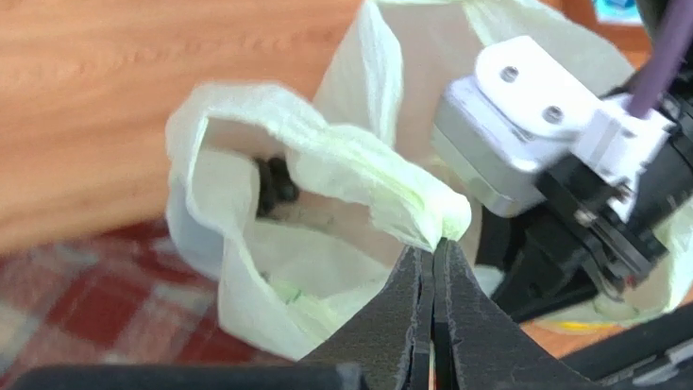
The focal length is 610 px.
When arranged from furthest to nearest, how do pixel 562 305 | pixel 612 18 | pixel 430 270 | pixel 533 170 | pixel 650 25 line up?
1. pixel 612 18
2. pixel 562 305
3. pixel 650 25
4. pixel 533 170
5. pixel 430 270

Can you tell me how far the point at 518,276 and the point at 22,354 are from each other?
368 mm

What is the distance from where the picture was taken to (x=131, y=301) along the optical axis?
49.1 centimetres

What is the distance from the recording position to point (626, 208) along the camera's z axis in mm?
206

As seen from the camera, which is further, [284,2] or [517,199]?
[284,2]

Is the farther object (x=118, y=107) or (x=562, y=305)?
(x=118, y=107)

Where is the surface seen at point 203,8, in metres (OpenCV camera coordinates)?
(-0.136, -0.180, 0.613)

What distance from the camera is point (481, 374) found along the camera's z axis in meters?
0.074

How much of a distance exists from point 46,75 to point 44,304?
20.6 centimetres

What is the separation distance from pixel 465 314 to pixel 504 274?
17.8cm

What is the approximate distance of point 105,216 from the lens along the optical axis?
1.746ft

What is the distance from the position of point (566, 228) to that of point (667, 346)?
488mm

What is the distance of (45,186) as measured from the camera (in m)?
0.531

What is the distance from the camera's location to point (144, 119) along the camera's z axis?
0.565m

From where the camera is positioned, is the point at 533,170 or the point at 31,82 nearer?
the point at 533,170

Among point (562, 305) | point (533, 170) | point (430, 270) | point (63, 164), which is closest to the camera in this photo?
point (430, 270)

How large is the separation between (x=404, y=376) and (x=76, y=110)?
0.545 metres

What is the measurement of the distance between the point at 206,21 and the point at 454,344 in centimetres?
57.6

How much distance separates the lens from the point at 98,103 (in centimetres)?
56.2

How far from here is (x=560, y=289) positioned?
0.235 m

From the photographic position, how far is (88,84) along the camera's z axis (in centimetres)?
56.6

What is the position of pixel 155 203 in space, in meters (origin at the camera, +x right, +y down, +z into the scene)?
(-0.157, 0.007, 0.544)

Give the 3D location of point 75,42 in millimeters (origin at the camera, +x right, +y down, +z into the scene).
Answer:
(-237, -136, 576)
